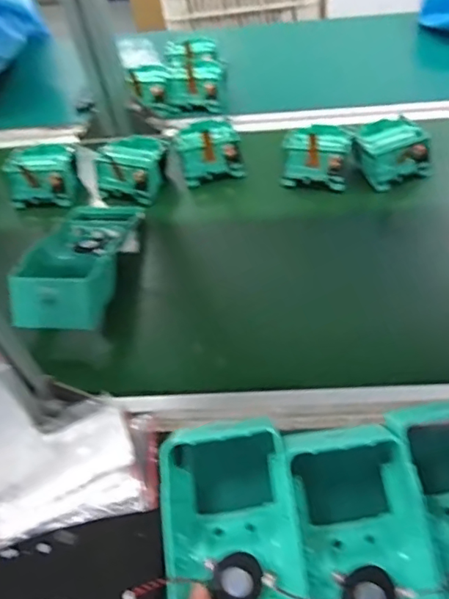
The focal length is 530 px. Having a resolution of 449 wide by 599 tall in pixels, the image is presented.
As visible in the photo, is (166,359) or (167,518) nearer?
(167,518)

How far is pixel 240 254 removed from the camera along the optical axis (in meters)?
0.593

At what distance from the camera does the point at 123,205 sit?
638 millimetres

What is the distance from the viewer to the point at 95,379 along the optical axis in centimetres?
47.3

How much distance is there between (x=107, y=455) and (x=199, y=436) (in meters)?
0.080

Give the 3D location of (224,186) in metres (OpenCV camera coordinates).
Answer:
(0.001, -0.135, 0.653)

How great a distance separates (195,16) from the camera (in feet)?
4.991

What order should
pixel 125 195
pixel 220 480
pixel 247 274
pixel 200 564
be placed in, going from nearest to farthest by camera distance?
pixel 200 564 → pixel 220 480 → pixel 247 274 → pixel 125 195

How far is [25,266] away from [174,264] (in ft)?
0.504

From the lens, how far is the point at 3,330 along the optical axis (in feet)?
1.270

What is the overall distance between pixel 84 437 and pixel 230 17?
56.40 inches

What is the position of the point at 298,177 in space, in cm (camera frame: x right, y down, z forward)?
(8.9, -14.2, 62.4)

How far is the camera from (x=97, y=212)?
628 mm

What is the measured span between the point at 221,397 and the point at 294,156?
1.036 feet

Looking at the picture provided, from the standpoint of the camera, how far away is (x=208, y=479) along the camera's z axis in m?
0.388

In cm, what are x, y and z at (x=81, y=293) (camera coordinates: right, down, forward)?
(-12.8, -0.4, 49.0)

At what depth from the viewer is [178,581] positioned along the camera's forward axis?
12.52 inches

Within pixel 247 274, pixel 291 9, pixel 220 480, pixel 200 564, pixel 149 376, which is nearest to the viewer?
pixel 200 564

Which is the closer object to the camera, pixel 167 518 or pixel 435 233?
pixel 167 518

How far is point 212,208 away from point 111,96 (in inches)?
7.96

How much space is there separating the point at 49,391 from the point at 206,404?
0.127 meters

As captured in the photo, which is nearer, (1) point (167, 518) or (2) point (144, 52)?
(1) point (167, 518)

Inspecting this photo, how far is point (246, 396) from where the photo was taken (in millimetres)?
450
